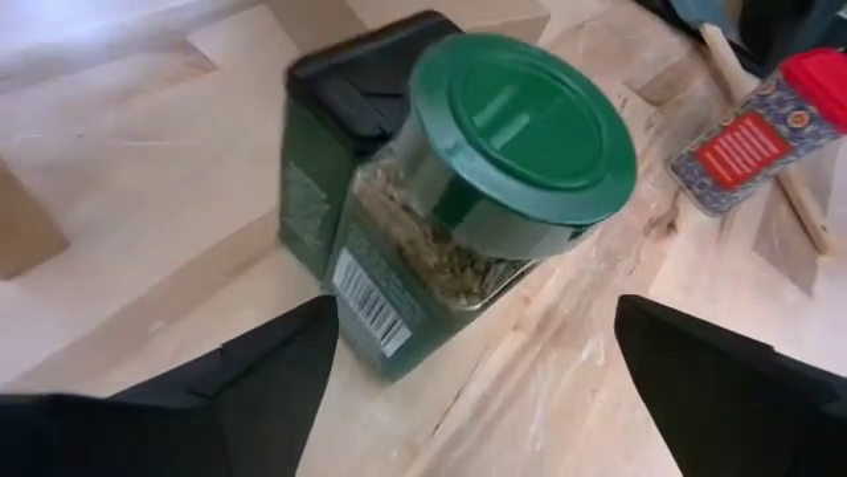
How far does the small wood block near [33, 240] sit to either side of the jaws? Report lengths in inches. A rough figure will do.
5 inches left
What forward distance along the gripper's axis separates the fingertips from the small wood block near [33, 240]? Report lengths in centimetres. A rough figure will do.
3 centimetres
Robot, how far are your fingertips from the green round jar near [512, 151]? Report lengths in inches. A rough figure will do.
2 inches
